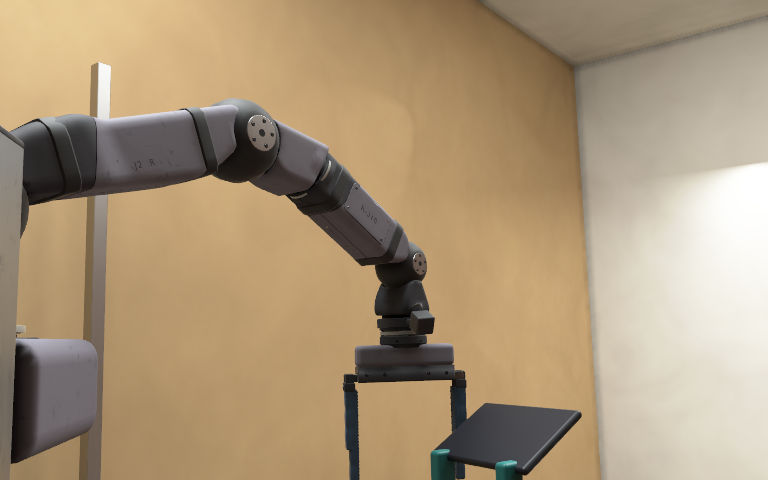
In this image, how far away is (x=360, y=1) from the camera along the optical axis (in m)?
2.46

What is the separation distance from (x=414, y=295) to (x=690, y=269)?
2.90 m

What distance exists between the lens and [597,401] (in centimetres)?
368.9

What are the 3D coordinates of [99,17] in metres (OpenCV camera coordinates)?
(-0.657, -0.514, 1.656)

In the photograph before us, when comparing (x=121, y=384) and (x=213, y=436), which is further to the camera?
(x=213, y=436)

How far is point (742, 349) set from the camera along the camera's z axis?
3295 millimetres

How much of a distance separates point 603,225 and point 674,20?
41.42 inches

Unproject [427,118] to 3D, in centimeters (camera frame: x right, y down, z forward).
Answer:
(16.5, -46.0, 271.3)

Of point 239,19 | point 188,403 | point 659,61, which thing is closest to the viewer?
point 188,403

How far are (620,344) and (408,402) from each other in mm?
1648

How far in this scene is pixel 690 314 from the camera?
3448mm

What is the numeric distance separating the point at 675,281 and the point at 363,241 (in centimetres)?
298.6

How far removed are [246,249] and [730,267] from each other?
2452 mm

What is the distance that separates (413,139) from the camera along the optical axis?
8.607 ft

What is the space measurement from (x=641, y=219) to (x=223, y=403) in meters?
2.55

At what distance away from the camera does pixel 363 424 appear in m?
2.24

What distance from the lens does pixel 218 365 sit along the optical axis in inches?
71.62

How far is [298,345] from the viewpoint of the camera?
205.0 centimetres

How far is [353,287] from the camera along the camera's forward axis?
2268mm

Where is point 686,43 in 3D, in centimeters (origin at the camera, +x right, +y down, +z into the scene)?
(150.8, -98.0, 357.6)

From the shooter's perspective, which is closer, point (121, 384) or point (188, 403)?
point (121, 384)

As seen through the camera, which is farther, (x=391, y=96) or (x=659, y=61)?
(x=659, y=61)

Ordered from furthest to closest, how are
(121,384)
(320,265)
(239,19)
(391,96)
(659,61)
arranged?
(659,61)
(391,96)
(320,265)
(239,19)
(121,384)
